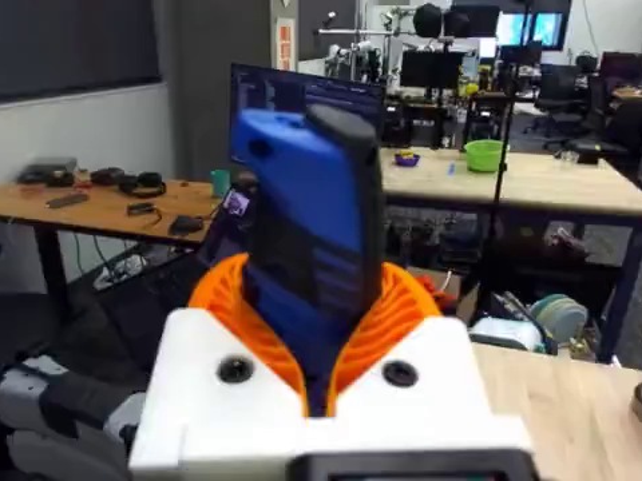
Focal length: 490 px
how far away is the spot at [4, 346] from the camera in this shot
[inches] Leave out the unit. 56.6
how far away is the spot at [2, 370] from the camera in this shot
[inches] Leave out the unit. 20.1
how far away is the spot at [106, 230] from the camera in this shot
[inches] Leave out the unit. 65.4
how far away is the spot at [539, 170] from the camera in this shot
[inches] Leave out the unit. 101.2
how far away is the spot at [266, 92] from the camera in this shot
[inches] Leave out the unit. 66.5
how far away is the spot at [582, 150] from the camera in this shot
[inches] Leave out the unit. 107.5
